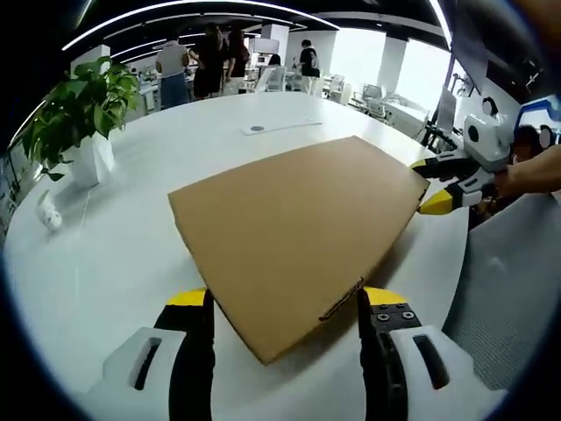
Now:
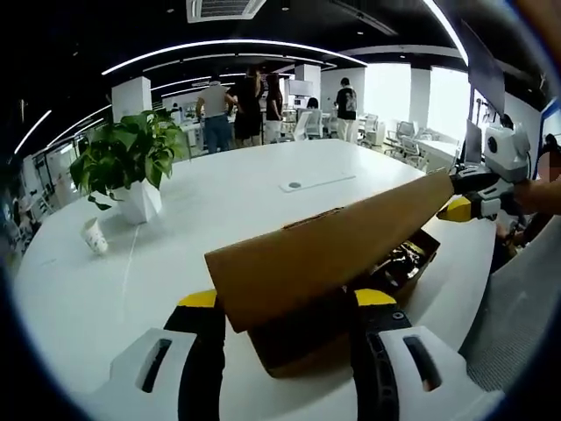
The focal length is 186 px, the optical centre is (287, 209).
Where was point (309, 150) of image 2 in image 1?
[273, 99]
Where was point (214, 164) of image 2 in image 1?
[172, 116]
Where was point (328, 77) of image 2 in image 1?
[296, 37]
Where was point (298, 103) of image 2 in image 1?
[262, 60]
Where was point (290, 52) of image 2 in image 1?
[259, 11]
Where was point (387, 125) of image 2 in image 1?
[353, 87]
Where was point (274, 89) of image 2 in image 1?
[238, 46]
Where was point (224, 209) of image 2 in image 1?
[180, 155]
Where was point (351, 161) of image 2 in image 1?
[315, 110]
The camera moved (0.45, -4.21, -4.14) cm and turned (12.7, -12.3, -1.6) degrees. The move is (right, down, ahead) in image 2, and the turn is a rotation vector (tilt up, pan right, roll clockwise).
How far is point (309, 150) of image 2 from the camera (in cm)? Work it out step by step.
Match in image 1: (273, 99)
Lens distortion: too large to triangulate
Estimated depth ≈ 95.9 cm
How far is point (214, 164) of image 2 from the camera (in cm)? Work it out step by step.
Match in image 1: (172, 116)
Lens distortion: too large to triangulate
Estimated depth ≈ 79.5 cm
